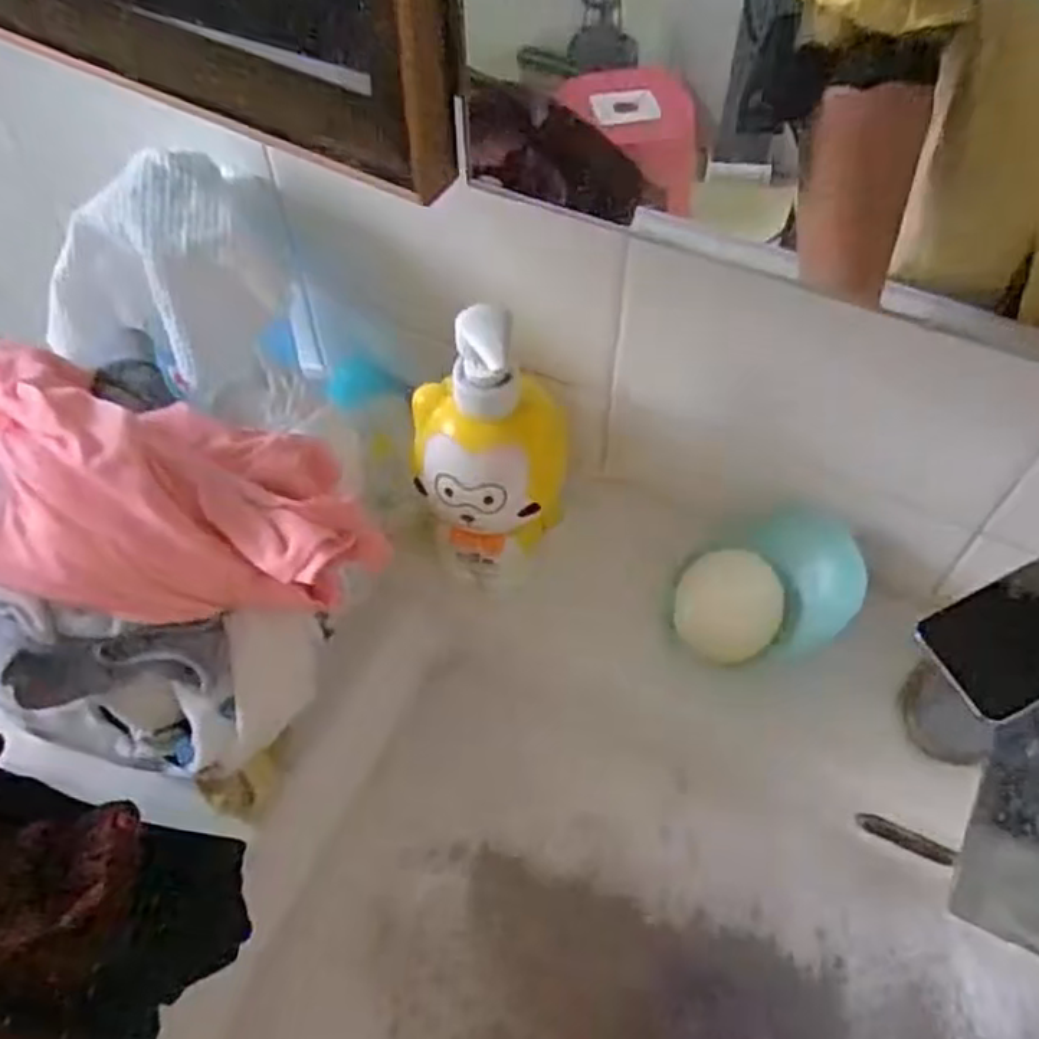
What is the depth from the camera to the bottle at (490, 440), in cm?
48.1
